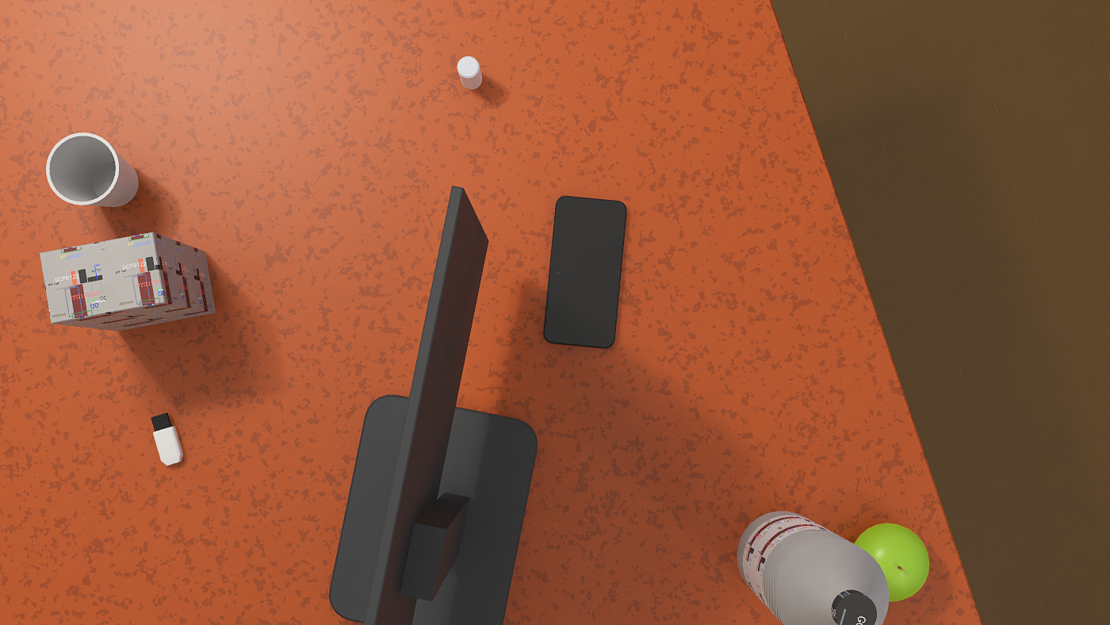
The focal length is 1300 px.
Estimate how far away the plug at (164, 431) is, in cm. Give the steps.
Real size ≈ 4.9 cm
Opposite edges: (159, 414), (173, 463)
Size in the image = sqrt((173 - 159)^2 + (463 - 414)^2) = 51 px
Depth = focal length * real size / size in the image = 1300 * 4.9 / 51 = 124.9 cm
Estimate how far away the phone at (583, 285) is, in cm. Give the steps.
Real size ≈ 14.5 cm
Opposite edges: (578, 346), (592, 198)
Size in the image = sqrt((592 - 578)^2 + (346 - 198)^2) = 149 px
Depth = focal length * real size / size in the image = 1300 * 14.5 / 149 = 126.5 cm
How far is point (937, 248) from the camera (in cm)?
216.5
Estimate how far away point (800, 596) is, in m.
1.002
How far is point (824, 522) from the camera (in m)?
1.260
